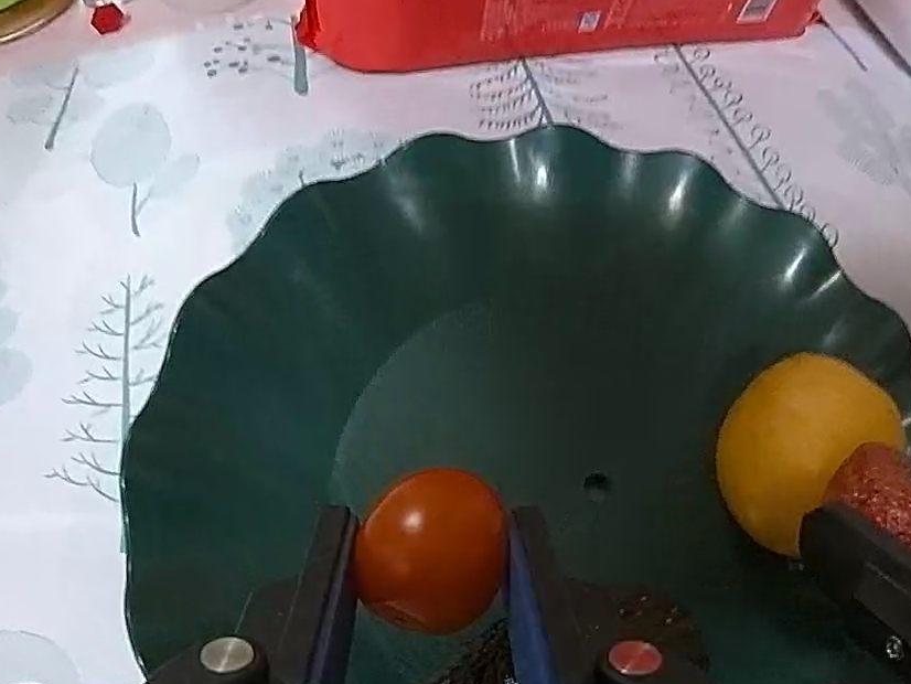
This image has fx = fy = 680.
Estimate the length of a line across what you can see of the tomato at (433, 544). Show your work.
Real size ≈ 2.8 cm
Opposite edges: (412, 629), (452, 468)
Apparent size = √((452 − 412)² + (629 − 468)²) = 166 px
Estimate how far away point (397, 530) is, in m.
0.10
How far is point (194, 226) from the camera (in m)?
0.23
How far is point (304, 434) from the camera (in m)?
0.19
